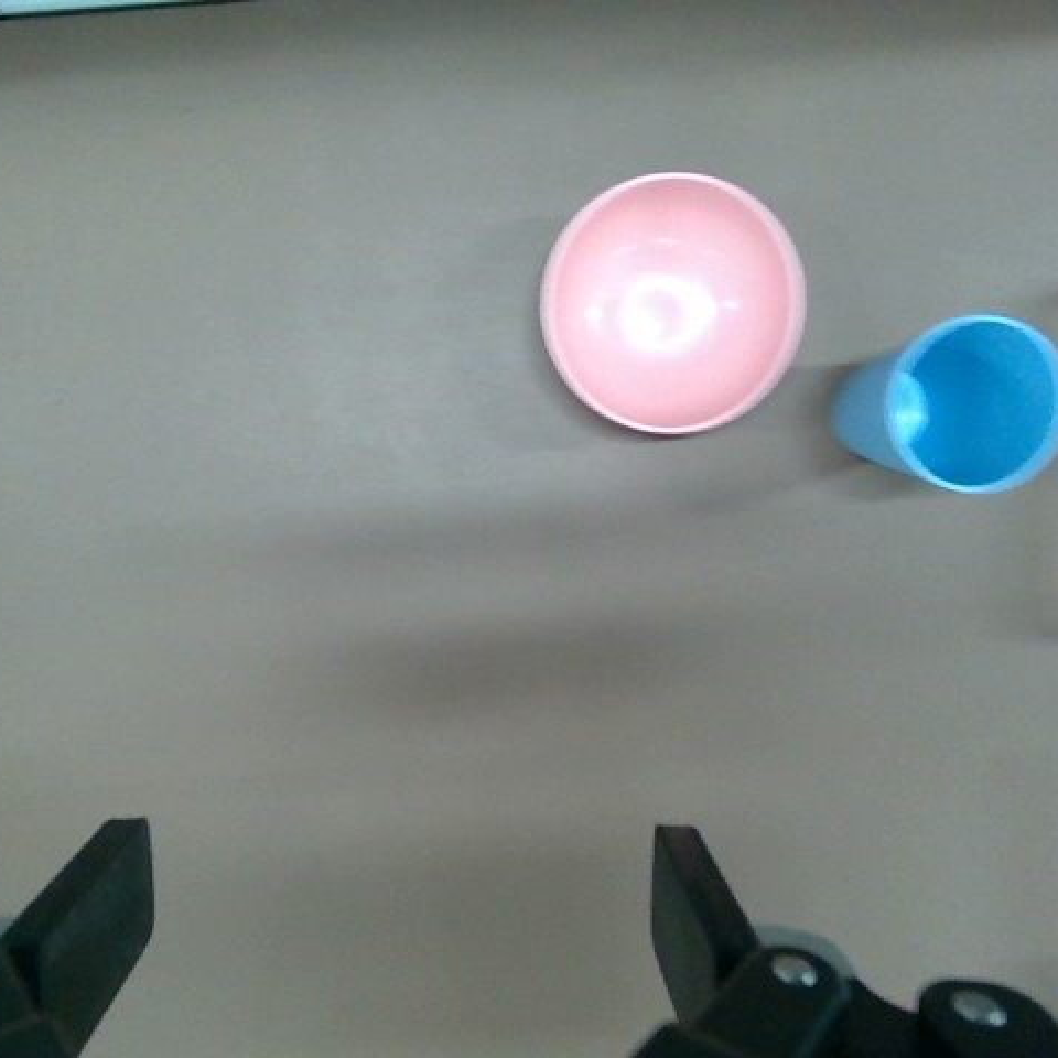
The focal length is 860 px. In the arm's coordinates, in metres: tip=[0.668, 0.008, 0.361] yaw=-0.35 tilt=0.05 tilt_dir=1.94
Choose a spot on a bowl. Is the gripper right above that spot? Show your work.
Bowl: pixel (673, 276)
Spot straight below the gripper: (462, 583)
Gap right in the picture: about 0.122 m
Gap up in the picture: about 0.179 m
Picture right, in the arm's axes = (cos(yaw), sin(yaw)) = (cos(-0.35), sin(-0.35)) = (0.939, -0.343)
Picture up, in the arm's axes = (-sin(yaw), cos(yaw)) = (0.343, 0.939)
Move = gap right * picture right + gap up * picture up = 0.122 * (0.939, -0.343) + 0.179 * (0.343, 0.939) = (0.176, 0.126) m
Goal = tip + move = (0.668, 0.008) + (0.176, 0.126) = (0.844, 0.134) m
Distance to move = sqrt(0.176^2 + 0.126^2) = 0.216 m
Lined up (within 0.02 m)? 0.216 >= 0.02, so no
